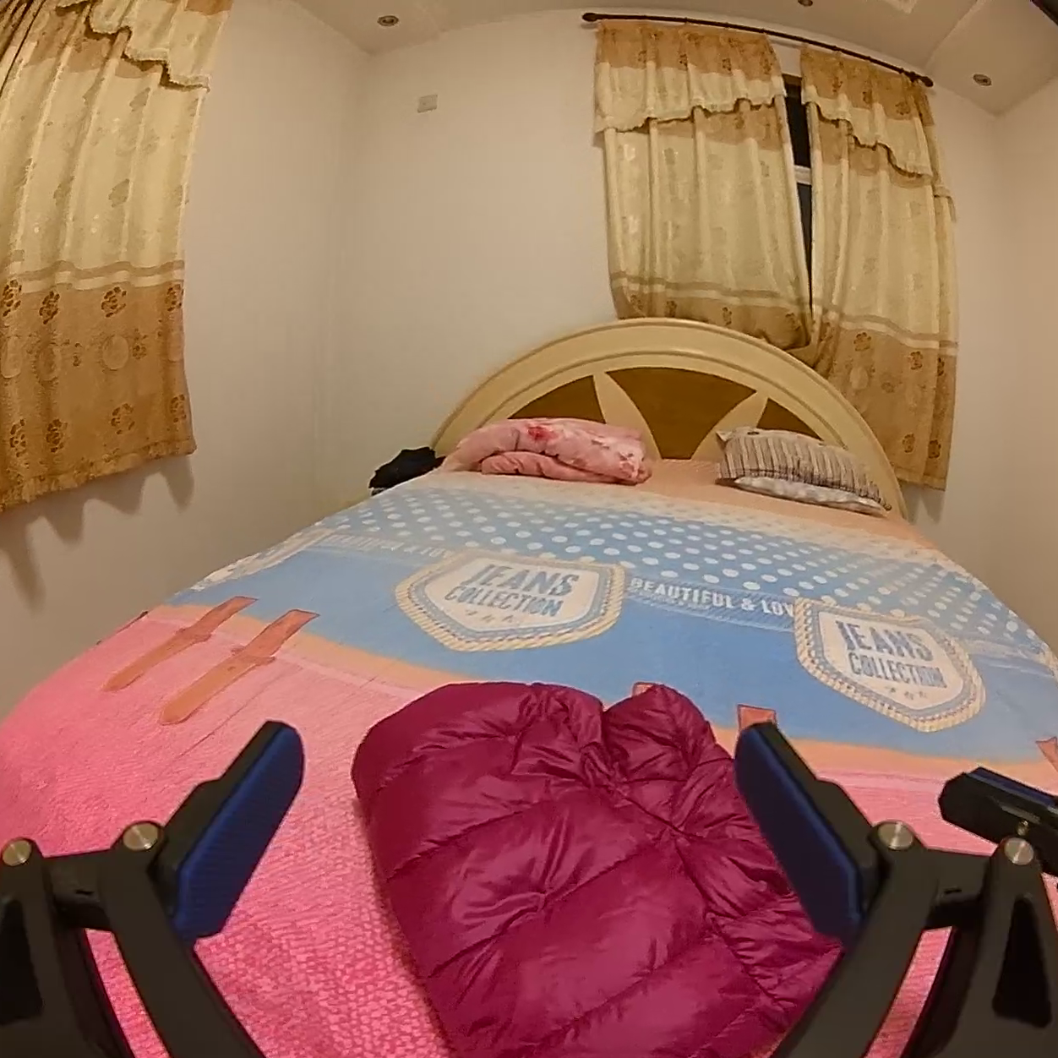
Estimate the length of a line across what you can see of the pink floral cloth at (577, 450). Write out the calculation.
Physical size ≈ 55.4 cm
Edge pixels: (462, 440), (647, 456)
Apparent size = √((647 - 462)² + (456 - 440)²) = 186 px
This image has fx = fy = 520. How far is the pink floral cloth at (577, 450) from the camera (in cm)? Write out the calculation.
Distance from the camera = focal length × physical size / apparent size = 520 × 55.4 / 186 = 154.9 cm
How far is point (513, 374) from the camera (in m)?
1.94
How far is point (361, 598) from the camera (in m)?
0.71
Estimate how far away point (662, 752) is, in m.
0.32
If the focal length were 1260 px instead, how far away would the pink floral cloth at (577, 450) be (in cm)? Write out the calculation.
Distance from the camera = focal length × physical size / apparent size = 1260 × 55.4 / 186 = 375.3 cm
